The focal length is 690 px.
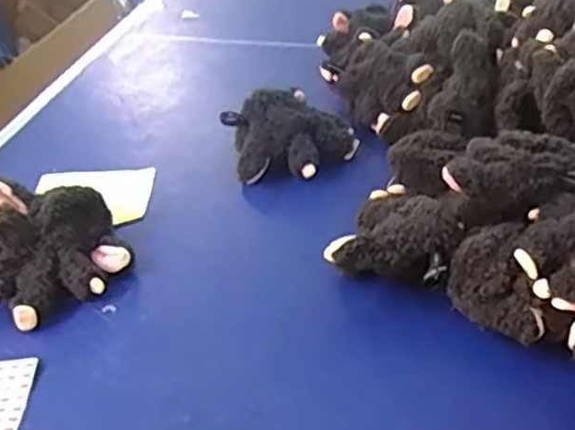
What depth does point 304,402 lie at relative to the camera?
1.625ft

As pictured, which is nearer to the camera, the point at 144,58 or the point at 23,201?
the point at 23,201

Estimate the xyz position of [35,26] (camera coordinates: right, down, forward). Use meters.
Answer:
(-0.668, -0.501, 1.860)

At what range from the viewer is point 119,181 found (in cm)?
71.5

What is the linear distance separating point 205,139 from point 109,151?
10.6cm

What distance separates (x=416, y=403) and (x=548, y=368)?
94mm

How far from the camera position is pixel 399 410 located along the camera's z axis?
478 mm

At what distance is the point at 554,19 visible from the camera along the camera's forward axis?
62.3cm

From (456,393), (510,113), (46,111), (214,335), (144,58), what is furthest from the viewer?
(144,58)

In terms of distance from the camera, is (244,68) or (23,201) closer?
(23,201)

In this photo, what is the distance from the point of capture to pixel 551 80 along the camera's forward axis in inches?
22.12

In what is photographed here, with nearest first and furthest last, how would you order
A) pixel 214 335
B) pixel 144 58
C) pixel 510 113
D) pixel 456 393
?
pixel 456 393, pixel 214 335, pixel 510 113, pixel 144 58

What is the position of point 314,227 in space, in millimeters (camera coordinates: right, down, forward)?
(26, 11, 644)

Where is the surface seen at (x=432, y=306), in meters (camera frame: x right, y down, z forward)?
(0.116, 0.072, 0.545)

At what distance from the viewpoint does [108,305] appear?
589 mm

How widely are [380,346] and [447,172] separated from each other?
14.1 centimetres

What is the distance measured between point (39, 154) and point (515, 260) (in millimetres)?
519

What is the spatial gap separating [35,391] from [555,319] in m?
0.383

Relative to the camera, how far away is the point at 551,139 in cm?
51.0

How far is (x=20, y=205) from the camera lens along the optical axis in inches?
23.99

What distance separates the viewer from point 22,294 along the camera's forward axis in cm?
57.8

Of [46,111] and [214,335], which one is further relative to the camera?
[46,111]

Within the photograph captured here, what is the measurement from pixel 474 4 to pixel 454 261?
37.4 centimetres
